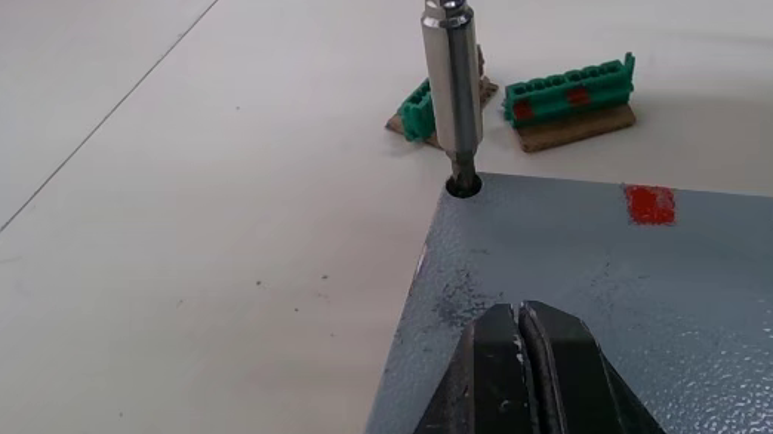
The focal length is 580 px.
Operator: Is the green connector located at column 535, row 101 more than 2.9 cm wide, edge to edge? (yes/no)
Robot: no
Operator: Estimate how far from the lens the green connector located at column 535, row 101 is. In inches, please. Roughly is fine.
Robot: 8 in
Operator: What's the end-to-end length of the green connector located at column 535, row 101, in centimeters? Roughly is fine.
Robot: 5 cm
